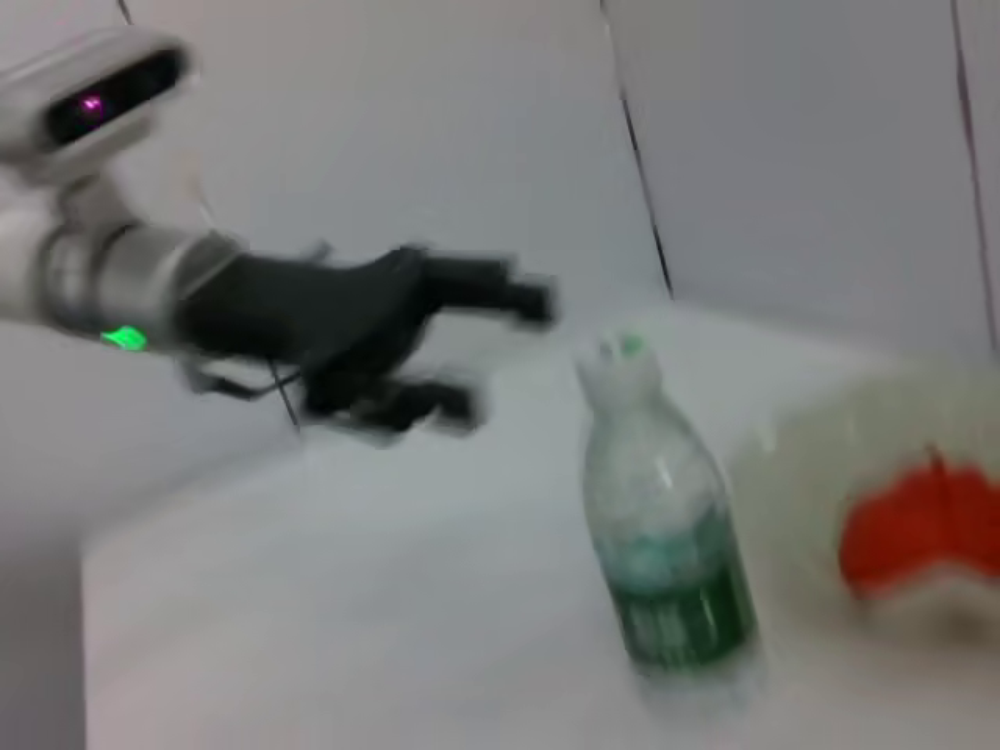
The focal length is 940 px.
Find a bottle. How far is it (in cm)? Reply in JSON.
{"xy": [653, 485], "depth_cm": 37.2}
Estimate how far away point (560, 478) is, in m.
0.614
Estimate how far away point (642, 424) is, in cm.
36.9
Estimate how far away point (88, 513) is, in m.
0.783
